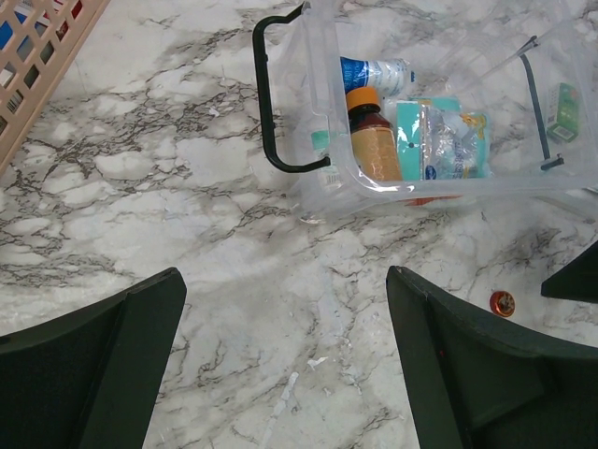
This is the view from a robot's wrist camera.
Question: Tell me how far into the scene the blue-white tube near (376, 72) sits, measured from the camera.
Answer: About 32 cm

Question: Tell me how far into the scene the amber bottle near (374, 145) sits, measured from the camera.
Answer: About 30 cm

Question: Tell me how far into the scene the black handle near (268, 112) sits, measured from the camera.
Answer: About 23 cm

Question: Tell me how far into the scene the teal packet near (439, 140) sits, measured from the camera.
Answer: About 32 cm

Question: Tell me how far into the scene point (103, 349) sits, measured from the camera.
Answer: About 9 cm

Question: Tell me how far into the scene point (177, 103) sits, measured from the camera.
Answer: About 30 cm

